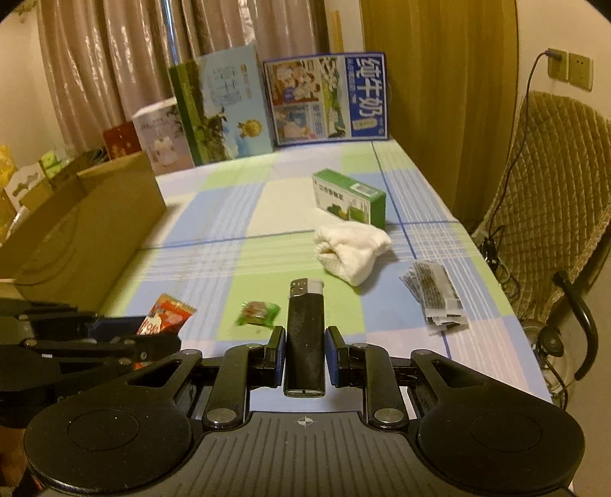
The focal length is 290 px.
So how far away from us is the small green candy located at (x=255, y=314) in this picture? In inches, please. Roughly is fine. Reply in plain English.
The distance from the camera to the small green candy located at (x=255, y=314) is 12 inches.
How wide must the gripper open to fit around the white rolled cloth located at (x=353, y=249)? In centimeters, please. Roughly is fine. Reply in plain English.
The real width of the white rolled cloth located at (x=353, y=249) is roughly 7 centimeters.
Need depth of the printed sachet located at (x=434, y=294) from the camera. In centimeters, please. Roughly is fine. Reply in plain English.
The printed sachet located at (x=434, y=294) is at a depth of 25 centimeters.
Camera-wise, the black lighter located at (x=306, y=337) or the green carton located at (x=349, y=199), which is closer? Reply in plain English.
For the black lighter located at (x=306, y=337) versus the green carton located at (x=349, y=199), closer to the camera is the black lighter.
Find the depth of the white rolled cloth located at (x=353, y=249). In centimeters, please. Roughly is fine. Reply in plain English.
The white rolled cloth located at (x=353, y=249) has a depth from the camera of 29 centimeters.
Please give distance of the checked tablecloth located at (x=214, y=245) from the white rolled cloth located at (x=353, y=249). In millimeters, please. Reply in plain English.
The white rolled cloth located at (x=353, y=249) lies at a distance from the checked tablecloth located at (x=214, y=245) of about 215 millimeters.
